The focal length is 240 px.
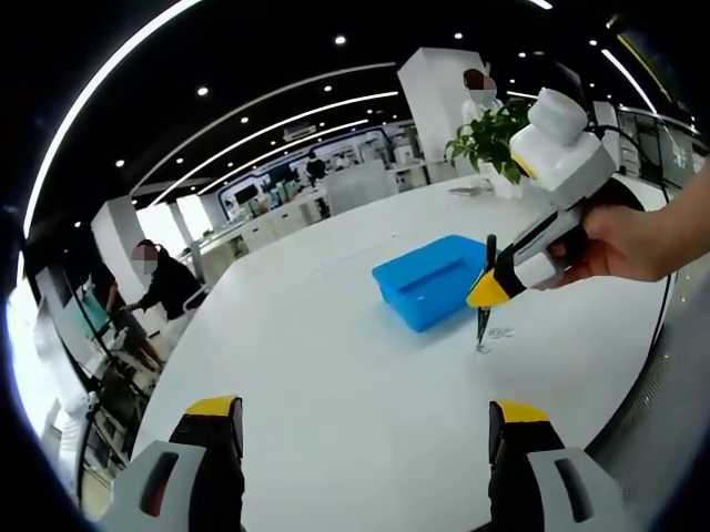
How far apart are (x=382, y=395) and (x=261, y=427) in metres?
0.160

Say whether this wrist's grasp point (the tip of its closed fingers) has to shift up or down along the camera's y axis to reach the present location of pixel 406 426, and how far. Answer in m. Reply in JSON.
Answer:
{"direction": "down", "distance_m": 0.075}

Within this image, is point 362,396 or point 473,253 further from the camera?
point 473,253

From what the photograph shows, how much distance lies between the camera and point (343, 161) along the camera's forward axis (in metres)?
4.756

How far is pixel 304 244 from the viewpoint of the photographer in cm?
83.0

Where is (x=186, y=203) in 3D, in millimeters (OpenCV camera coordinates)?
(-4267, -1991, 4037)

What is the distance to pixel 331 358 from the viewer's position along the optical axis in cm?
31.0

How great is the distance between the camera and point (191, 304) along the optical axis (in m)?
1.378

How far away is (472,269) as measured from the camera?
0.374 metres

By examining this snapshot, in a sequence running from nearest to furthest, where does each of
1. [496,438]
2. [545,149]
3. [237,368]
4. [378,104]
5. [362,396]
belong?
[496,438]
[545,149]
[362,396]
[237,368]
[378,104]

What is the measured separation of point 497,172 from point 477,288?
0.622m

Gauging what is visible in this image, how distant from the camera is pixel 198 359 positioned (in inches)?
15.75

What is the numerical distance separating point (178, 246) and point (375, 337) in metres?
5.271

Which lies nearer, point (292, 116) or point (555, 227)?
point (555, 227)

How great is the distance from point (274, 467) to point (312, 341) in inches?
7.90

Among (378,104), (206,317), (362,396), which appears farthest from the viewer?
(378,104)

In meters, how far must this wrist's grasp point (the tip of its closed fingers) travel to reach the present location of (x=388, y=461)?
0.114

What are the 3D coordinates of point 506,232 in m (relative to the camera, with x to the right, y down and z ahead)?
(0.313, -0.126, 0.455)

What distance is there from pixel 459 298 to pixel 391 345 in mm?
110

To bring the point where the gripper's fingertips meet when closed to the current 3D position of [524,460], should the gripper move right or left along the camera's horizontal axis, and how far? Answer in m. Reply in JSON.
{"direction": "right", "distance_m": 0.046}

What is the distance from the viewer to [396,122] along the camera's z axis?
4.550m

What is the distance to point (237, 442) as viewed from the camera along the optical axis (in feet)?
0.223

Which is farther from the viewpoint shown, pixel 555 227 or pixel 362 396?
pixel 362 396

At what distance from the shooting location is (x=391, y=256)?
1.697ft

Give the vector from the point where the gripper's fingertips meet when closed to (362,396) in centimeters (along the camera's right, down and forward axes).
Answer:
(-1.0, 6.3, 12.8)

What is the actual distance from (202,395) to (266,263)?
57.0 cm

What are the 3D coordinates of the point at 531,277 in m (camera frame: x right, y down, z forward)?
(0.124, -0.008, 0.146)
